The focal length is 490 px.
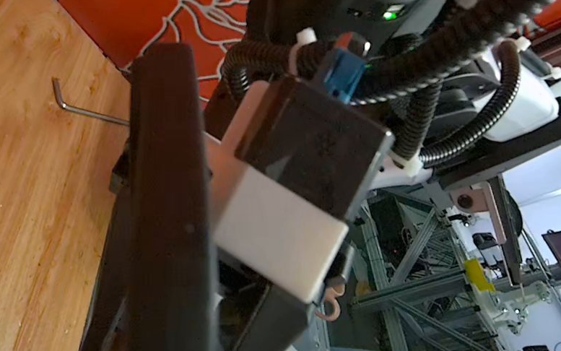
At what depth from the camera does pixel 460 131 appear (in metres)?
0.303

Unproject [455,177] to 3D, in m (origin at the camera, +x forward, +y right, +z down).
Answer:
(0.475, 0.141, -0.004)

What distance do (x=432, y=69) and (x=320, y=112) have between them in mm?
33

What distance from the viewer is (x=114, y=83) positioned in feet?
2.205

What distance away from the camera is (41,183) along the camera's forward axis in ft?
1.587

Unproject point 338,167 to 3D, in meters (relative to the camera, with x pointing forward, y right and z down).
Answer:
(0.127, 0.012, -0.003)

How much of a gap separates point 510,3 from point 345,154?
0.047 meters

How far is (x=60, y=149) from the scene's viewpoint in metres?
0.525

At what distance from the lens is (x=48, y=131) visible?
1.692 ft

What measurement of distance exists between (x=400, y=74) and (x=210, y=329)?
101mm

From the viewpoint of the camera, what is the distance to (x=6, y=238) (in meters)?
0.423

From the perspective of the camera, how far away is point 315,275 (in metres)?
0.128

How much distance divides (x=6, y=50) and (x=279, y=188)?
0.497 metres

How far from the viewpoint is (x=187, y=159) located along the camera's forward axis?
0.070 metres

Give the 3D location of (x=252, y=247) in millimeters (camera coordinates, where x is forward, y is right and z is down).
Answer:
(125, -8, 15)

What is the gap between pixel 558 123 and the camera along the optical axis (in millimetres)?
445
